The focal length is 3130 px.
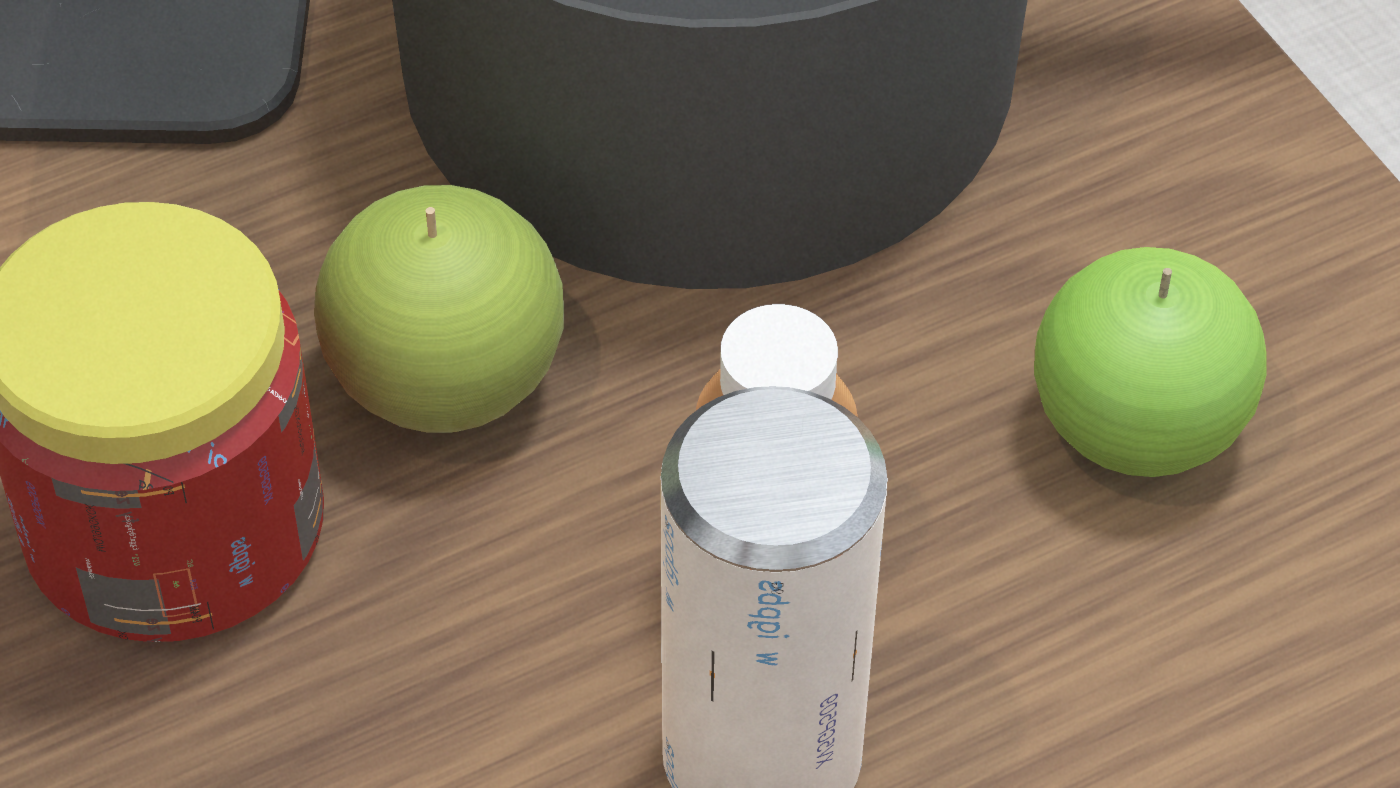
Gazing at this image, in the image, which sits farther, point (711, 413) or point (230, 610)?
point (230, 610)

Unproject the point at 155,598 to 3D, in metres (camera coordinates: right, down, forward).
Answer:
(-0.145, 0.054, 0.835)

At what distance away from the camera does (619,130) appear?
0.882m

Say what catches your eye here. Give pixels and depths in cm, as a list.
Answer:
- jar (154, 422): 78.4 cm

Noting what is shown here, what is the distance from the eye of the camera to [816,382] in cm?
79.7

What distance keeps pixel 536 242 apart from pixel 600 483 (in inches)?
2.82

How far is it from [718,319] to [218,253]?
0.567 ft

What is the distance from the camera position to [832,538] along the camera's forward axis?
0.720 meters

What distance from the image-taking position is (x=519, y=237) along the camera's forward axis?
873mm

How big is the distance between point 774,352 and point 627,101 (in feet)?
0.346

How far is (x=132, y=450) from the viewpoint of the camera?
0.788 meters

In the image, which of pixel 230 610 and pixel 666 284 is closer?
pixel 230 610

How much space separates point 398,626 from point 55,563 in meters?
0.095

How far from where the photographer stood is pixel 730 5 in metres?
1.001

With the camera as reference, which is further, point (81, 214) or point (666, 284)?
point (666, 284)

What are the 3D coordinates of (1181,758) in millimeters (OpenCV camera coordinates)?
(129, 98, 839)

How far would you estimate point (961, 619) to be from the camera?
0.865 meters

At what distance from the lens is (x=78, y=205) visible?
3.131ft
